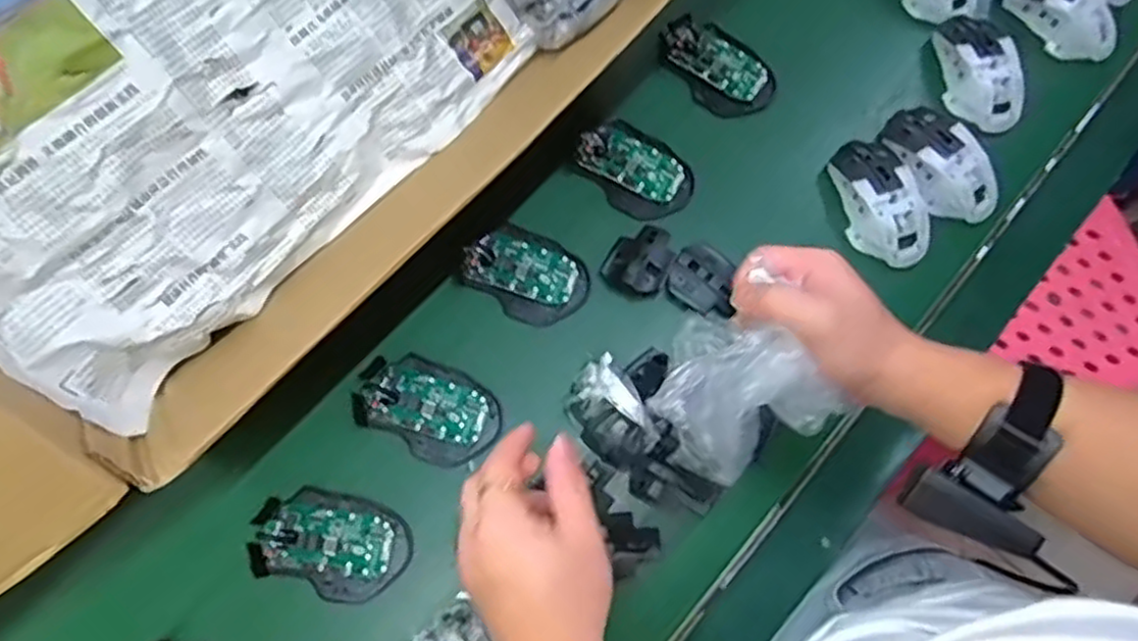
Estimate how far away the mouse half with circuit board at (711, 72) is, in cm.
68.2
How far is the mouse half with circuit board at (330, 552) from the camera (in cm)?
54.7
